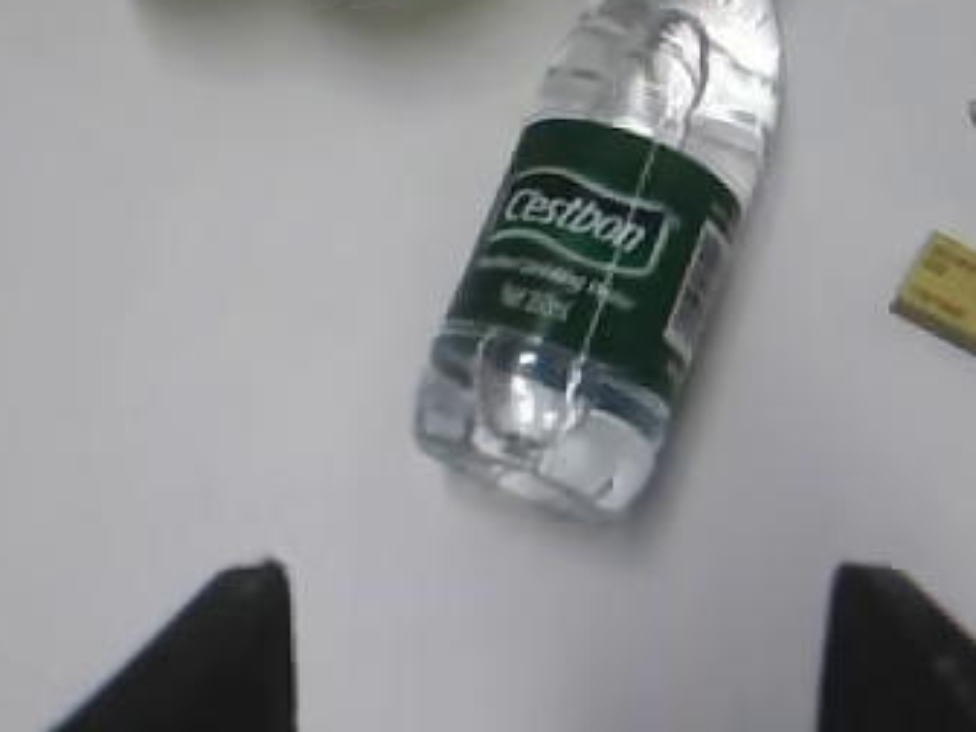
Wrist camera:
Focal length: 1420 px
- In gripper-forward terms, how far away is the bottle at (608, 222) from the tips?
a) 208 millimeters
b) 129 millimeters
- a
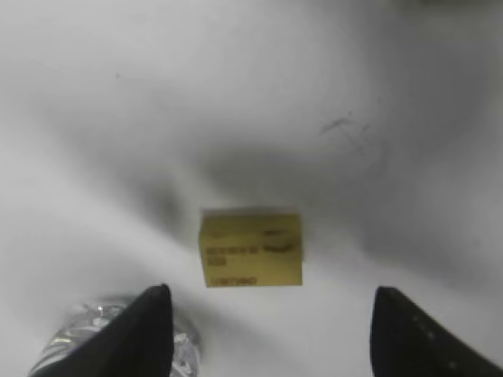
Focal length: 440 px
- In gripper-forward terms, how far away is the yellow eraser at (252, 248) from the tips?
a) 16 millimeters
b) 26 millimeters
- b
